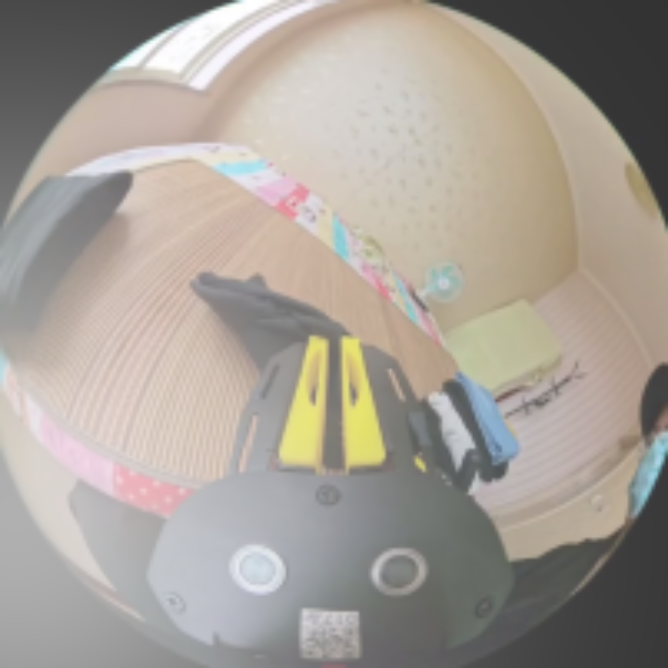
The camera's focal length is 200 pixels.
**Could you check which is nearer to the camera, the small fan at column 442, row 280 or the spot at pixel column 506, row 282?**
the small fan at column 442, row 280

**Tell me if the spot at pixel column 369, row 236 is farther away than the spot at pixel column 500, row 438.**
yes

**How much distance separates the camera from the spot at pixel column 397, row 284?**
137cm

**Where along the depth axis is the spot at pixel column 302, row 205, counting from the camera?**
85cm

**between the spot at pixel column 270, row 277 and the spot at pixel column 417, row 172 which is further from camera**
the spot at pixel column 417, row 172

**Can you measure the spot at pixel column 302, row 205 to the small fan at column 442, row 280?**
118cm

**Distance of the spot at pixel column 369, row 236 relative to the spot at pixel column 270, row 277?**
108cm

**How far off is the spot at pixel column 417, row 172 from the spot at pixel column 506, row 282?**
157cm

